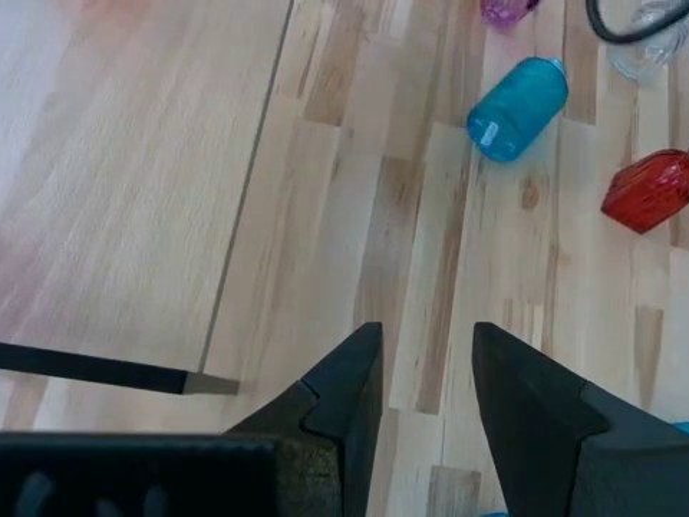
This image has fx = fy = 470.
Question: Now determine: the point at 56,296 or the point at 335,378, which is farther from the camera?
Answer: Of the point at 56,296 and the point at 335,378, the more distant from the viewpoint is the point at 56,296.

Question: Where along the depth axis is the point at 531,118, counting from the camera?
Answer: The camera sees the point at 531,118 at a depth of 42.3 centimetres.

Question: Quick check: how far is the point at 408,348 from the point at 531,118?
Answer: A string stretched from the point at 408,348 to the point at 531,118 would measure 24.3 centimetres.

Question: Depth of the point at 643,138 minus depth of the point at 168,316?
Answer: The range offset of the point at 643,138 beyond the point at 168,316 is 22.1 centimetres.

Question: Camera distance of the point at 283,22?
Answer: The depth of the point at 283,22 is 31.1 centimetres.

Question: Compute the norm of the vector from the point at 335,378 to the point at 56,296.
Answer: distance from the point at 335,378 to the point at 56,296 is roughly 23.3 centimetres

